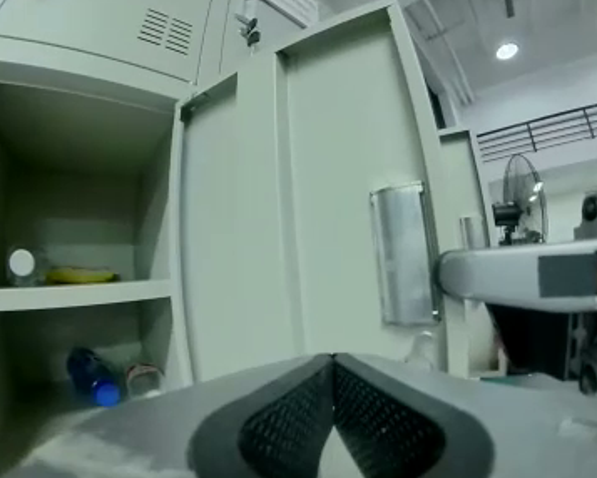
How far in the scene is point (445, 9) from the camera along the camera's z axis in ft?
9.299

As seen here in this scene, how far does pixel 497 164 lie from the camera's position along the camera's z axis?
4499 millimetres

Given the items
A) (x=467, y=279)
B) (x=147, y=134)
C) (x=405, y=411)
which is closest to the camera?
(x=405, y=411)

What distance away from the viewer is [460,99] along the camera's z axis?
494.0 centimetres

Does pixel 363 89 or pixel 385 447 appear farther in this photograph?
pixel 363 89

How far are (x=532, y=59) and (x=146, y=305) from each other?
6.892m

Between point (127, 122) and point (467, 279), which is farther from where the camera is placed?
point (127, 122)

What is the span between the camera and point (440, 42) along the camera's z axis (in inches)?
138.06

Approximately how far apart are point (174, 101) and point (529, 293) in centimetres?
36.1

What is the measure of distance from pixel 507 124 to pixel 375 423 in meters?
6.694

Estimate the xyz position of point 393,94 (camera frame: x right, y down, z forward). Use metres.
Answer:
(0.066, -0.103, 0.154)

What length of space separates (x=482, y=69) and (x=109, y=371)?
6.931 metres

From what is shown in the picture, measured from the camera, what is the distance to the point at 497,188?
14.875 ft

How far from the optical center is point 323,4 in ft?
3.896

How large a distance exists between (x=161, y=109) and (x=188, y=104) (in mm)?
45

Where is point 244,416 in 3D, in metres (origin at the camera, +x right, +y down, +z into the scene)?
(-0.016, 0.050, 0.063)

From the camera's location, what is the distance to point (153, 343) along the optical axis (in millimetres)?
437

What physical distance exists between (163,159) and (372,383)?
1.432 feet

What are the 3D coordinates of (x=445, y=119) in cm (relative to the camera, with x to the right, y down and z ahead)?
(332.9, -272.4, 480.6)

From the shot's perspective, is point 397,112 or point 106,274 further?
point 106,274

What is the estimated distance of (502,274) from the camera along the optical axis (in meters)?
0.091

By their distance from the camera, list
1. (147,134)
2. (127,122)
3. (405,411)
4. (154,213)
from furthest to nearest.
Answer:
1. (154,213)
2. (147,134)
3. (127,122)
4. (405,411)

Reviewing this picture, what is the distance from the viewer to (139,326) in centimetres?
53.3
